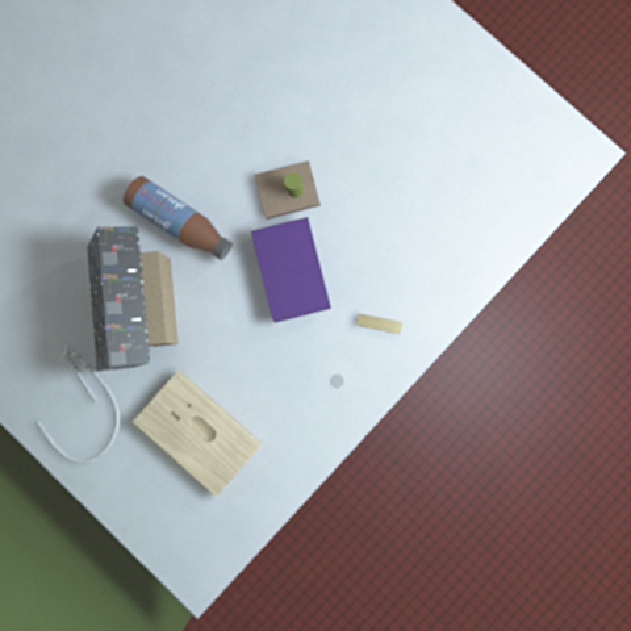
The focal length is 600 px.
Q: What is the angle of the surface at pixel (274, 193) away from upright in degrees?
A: 90
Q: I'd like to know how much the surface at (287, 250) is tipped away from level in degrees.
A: 0
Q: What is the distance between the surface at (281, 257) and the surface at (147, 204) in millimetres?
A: 191
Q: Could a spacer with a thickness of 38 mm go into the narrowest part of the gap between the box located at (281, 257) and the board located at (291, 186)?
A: No
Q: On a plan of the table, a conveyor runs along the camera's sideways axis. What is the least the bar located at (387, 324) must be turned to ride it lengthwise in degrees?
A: 11
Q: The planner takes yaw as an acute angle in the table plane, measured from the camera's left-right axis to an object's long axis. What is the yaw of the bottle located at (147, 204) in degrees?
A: 34
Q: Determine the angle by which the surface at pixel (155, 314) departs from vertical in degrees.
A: 89
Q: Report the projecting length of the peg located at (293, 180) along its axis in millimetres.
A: 42
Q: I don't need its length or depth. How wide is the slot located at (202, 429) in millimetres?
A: 20
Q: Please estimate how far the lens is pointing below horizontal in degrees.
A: 85
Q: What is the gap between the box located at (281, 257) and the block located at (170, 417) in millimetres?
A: 134
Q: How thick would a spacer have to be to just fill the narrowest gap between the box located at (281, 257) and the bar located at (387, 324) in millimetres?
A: 38
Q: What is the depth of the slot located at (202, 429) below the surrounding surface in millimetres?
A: 10
